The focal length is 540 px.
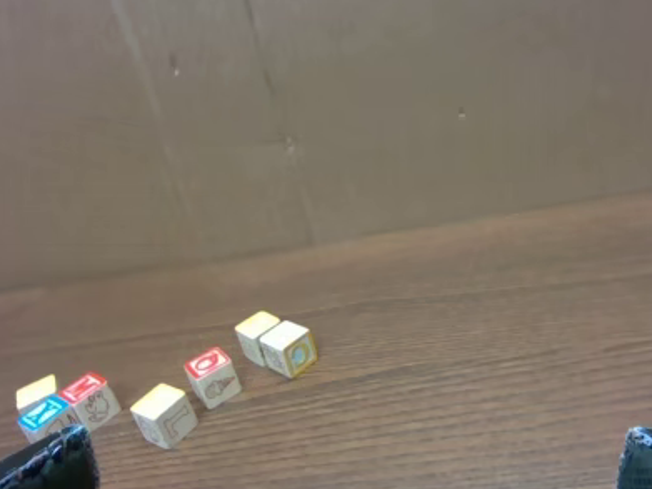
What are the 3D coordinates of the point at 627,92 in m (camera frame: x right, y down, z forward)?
(0.304, -0.153, 0.530)

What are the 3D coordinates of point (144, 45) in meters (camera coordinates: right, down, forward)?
(-0.195, -0.213, 0.596)

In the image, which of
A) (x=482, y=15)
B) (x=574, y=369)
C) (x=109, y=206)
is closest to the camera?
(x=574, y=369)

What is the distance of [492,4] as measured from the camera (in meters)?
0.519

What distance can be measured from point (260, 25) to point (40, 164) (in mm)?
333

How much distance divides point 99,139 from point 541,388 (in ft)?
1.824

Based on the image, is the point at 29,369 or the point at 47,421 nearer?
the point at 47,421

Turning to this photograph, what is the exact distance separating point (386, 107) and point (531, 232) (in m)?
0.201

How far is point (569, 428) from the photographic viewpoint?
0.313 meters

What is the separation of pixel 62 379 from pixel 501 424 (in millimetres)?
403

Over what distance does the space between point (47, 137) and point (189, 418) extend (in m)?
0.438

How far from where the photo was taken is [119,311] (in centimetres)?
62.6

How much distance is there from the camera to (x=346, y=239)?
65.3 centimetres

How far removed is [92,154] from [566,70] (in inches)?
21.29

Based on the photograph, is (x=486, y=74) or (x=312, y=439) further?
(x=486, y=74)

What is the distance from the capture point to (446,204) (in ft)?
2.011

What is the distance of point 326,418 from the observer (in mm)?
377

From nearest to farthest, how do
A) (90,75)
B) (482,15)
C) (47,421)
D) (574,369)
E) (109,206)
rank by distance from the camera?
(574,369) < (47,421) < (482,15) < (90,75) < (109,206)

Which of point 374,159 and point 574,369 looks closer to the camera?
point 574,369

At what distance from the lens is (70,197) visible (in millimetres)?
697

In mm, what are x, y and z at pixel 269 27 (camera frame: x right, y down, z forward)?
(-58, -223, 565)

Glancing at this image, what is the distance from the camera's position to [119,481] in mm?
371

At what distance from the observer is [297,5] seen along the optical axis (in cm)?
55.2
